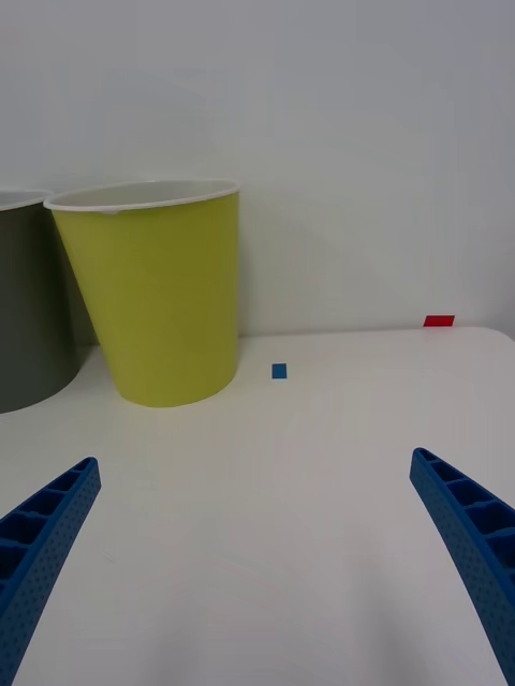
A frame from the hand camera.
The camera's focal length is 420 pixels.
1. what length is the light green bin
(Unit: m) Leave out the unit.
0.281
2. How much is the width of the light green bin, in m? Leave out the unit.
0.171
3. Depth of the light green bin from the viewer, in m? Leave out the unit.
0.411
